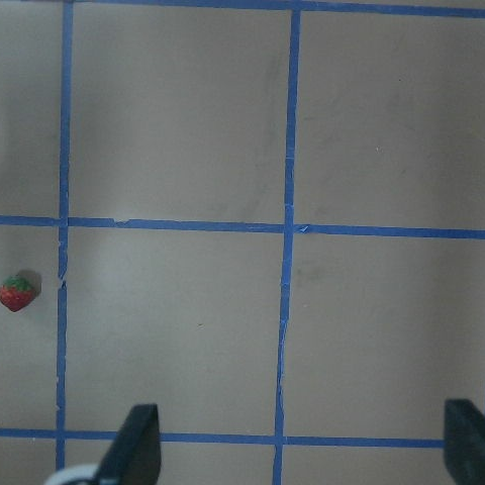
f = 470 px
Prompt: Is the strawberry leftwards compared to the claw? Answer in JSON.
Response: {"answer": true}

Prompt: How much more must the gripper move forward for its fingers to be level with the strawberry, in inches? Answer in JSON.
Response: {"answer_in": 12.4}

